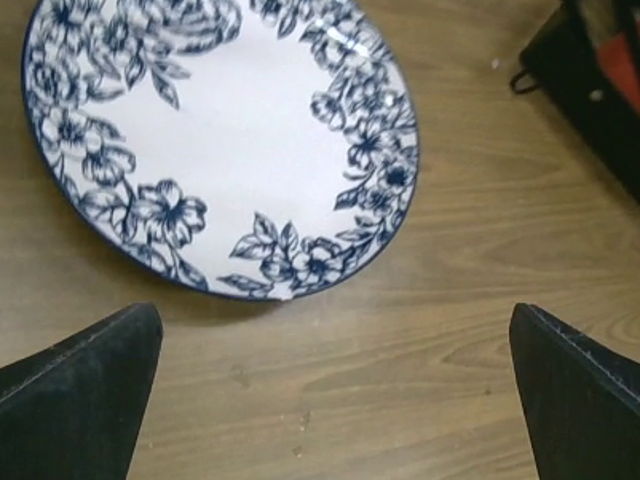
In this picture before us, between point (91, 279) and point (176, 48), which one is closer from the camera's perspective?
point (91, 279)

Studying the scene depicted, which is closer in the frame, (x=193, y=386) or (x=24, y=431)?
(x=24, y=431)

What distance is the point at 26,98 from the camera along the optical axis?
281 mm

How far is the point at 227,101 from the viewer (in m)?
0.346

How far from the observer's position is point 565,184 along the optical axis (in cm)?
48.6

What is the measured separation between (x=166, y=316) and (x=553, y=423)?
244mm

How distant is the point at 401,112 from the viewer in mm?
383

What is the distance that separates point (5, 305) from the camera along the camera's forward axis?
296mm

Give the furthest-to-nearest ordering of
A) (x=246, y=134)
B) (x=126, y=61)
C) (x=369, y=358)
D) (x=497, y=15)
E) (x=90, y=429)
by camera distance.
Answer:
1. (x=497, y=15)
2. (x=369, y=358)
3. (x=246, y=134)
4. (x=126, y=61)
5. (x=90, y=429)

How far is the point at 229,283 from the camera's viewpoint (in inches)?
11.99

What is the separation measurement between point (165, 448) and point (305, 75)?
0.221 meters

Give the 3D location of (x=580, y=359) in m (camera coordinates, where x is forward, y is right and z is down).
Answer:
(0.102, 0.044, 0.020)

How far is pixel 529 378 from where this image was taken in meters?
0.131

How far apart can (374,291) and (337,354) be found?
0.047m

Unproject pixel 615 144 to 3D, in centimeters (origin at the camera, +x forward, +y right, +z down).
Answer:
(45.9, 22.4, -7.3)

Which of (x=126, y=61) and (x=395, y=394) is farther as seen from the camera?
(x=395, y=394)

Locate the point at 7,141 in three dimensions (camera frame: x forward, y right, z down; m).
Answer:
(0.315, -0.153, -0.049)

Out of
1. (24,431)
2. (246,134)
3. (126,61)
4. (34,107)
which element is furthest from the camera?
(246,134)

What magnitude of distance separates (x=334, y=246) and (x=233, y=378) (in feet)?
0.289

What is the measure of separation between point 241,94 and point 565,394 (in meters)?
0.281

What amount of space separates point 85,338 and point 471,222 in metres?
0.348

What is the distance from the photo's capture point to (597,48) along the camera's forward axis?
46.0 cm

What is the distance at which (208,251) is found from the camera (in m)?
0.314
